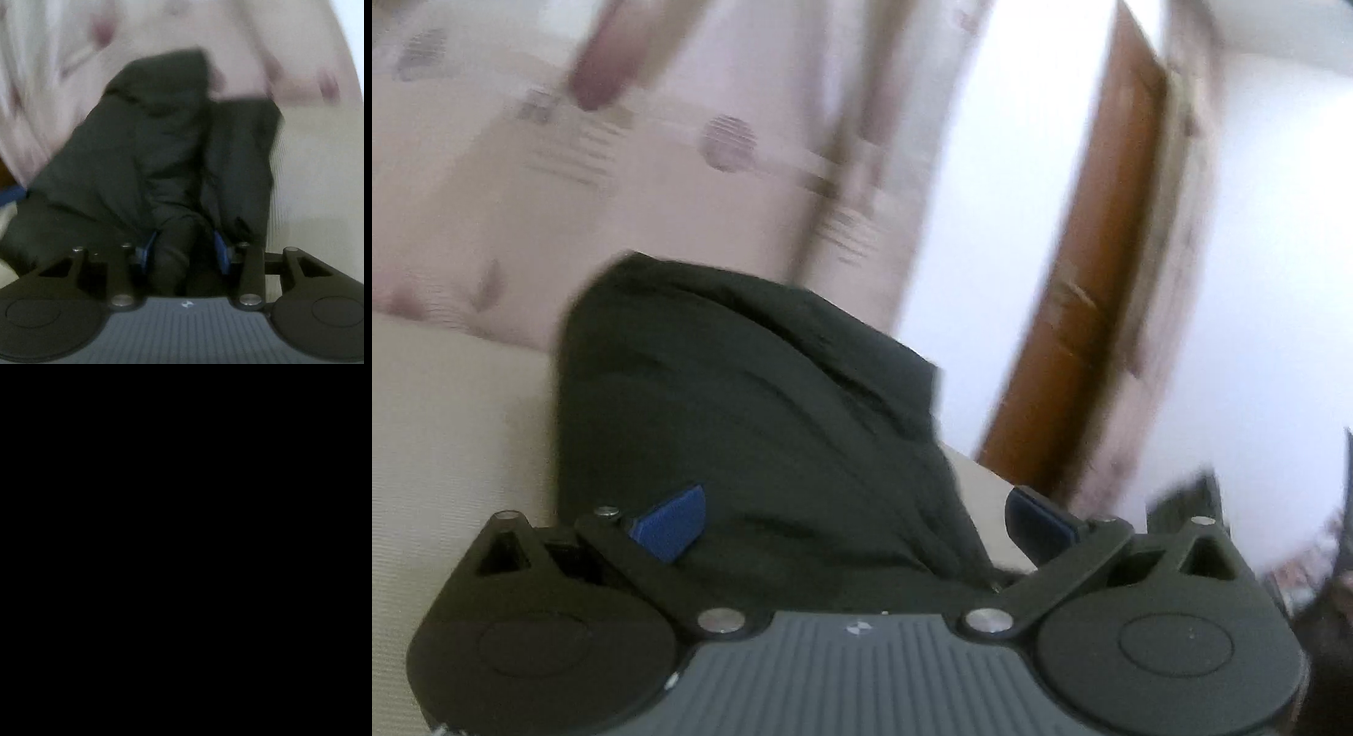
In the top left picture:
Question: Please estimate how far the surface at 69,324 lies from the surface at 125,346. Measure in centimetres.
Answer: 1.8 cm

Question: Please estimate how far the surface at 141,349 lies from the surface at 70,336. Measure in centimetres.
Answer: 2.0 cm

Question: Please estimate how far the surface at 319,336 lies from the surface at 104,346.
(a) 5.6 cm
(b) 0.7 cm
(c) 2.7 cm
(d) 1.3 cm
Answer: a

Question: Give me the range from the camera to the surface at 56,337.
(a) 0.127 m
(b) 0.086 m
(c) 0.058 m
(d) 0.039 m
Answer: d

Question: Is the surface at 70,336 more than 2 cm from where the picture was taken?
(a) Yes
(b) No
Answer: a

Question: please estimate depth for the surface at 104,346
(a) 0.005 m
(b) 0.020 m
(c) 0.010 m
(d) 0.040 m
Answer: d

